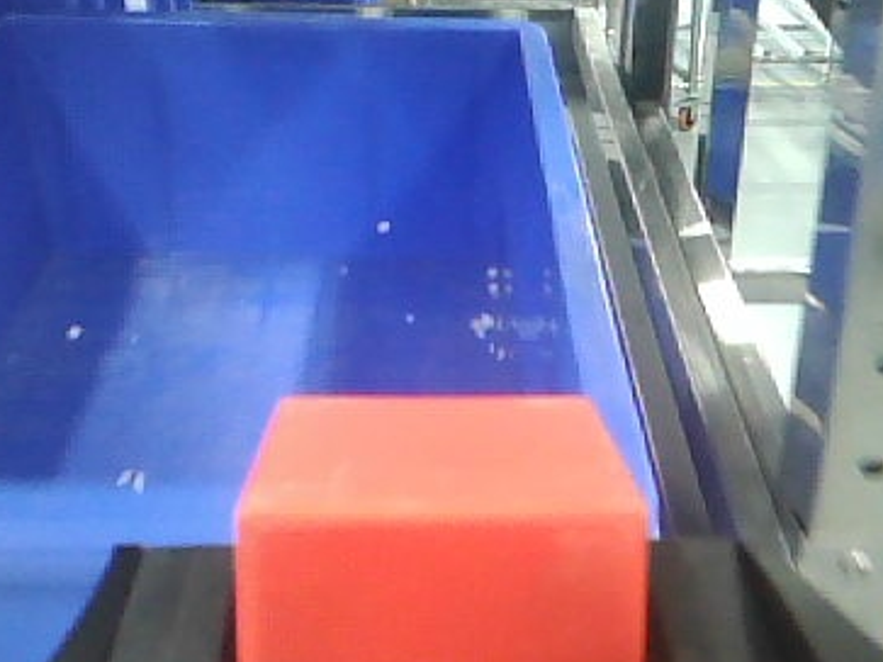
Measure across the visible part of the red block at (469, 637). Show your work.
Actual size ≈ 3.3 cm
Opposite edges: (237, 640), (645, 635)
Size in pixels = √((645 - 237)² + (640 - 635)²) = 408 px
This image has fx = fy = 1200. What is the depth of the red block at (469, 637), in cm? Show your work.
Depth = focal length · actual size / size in pixels = 1200 · 3.3 / 408 = 9.7 cm
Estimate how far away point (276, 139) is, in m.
0.756
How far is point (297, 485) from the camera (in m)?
0.096
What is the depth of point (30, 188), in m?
0.758
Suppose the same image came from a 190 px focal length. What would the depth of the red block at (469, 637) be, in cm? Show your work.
Depth = focal length · actual size / size in pixels = 190 · 3.3 / 408 = 1.5 cm
